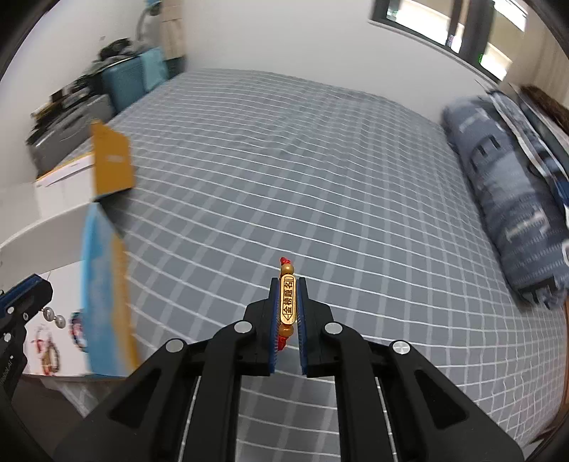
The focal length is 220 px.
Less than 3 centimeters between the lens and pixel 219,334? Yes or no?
no
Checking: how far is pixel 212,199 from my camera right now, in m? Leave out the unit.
0.415
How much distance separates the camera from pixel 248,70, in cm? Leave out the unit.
87.4
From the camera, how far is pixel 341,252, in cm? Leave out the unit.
37.3
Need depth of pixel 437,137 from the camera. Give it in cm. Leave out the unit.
73.6
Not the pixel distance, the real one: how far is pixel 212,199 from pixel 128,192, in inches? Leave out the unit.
8.6
